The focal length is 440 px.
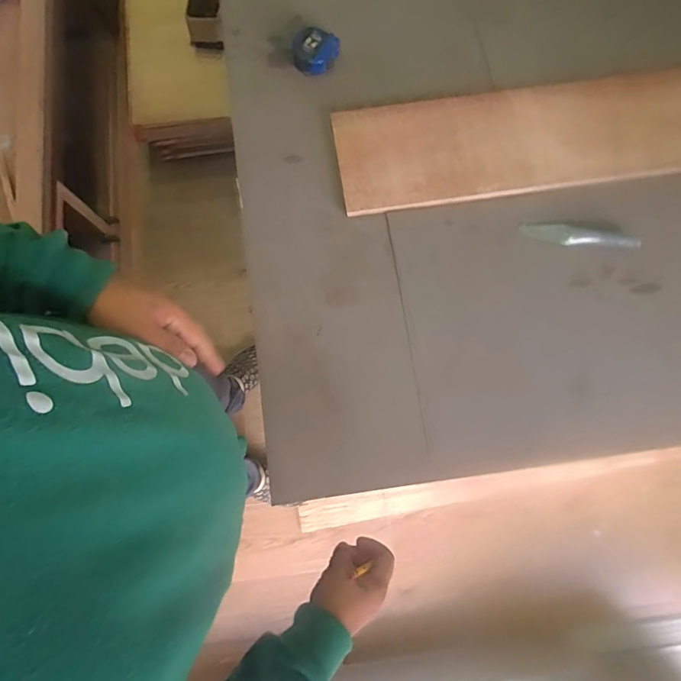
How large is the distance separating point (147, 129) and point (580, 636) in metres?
1.76

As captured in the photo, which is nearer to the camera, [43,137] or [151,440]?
[151,440]

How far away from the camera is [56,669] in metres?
0.17

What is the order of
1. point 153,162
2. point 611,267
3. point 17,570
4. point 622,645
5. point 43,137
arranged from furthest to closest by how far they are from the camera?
1. point 153,162
2. point 622,645
3. point 43,137
4. point 611,267
5. point 17,570

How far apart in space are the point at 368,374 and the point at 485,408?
20.3 centimetres

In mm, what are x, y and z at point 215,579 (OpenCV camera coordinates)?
(-89, 171, 312)

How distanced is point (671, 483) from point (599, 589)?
1.211ft

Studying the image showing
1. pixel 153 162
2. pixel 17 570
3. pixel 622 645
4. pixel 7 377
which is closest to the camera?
pixel 17 570

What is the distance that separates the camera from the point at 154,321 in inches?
15.79

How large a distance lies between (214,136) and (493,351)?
1.03m

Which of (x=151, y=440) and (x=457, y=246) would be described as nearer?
(x=151, y=440)

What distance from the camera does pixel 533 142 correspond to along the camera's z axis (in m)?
0.77

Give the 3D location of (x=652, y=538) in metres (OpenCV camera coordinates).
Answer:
(0.861, 0.547, 1.203)

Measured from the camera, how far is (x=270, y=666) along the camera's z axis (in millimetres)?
409

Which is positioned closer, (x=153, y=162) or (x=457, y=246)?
(x=457, y=246)

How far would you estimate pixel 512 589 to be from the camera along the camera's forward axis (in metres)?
1.16

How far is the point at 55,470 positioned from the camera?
8.15 inches

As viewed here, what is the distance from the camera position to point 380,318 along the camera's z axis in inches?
30.00

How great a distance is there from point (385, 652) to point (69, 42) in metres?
1.93

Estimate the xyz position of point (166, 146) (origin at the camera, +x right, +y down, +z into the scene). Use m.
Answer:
(-0.515, -0.576, 1.292)

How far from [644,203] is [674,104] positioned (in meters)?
0.20

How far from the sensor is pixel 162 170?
53.39 inches

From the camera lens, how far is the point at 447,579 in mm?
1166
